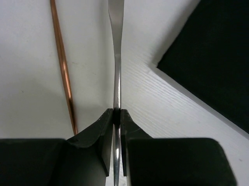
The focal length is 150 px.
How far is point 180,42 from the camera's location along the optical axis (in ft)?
0.561

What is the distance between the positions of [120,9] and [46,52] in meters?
0.090

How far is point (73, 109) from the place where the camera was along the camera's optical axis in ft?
0.557

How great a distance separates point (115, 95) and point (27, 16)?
0.123 meters

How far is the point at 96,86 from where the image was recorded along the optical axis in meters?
0.172

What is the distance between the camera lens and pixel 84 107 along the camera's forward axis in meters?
0.172

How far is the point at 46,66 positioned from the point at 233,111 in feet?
0.747

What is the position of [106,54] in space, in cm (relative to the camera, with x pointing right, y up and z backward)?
(-2.2, 4.6, -17.1)

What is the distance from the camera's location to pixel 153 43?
0.583 ft

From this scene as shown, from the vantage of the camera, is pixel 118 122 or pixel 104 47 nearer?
pixel 118 122

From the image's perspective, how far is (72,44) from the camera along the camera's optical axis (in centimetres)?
16.5

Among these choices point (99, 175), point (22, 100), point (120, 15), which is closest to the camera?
point (99, 175)

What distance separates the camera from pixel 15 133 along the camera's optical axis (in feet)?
0.533

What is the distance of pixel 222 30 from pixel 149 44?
0.085 meters

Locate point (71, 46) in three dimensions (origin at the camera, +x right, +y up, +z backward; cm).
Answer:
(-5.9, 5.3, -16.5)

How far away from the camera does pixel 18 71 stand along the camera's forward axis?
0.159 meters

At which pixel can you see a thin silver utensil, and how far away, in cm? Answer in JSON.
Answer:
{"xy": [116, 46], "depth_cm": 15.8}

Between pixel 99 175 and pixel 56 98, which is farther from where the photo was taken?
pixel 56 98
